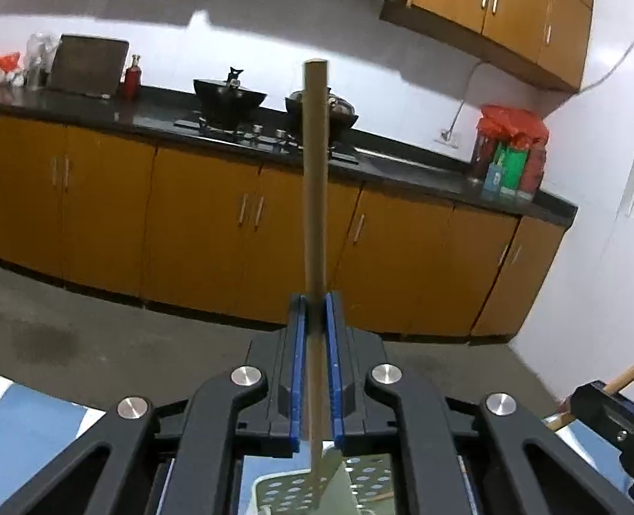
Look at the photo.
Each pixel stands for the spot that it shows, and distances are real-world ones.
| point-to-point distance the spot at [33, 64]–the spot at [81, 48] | 29 cm |
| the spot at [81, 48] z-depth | 134 cm |
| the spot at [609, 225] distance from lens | 135 cm |
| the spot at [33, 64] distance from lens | 127 cm |
